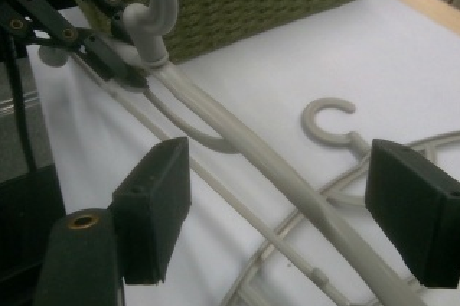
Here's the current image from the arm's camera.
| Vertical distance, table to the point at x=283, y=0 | 0.04m |
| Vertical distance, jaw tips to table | 0.15m |
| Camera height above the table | 0.24m |
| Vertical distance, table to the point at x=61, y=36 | 0.14m |
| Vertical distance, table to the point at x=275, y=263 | 0.00m |
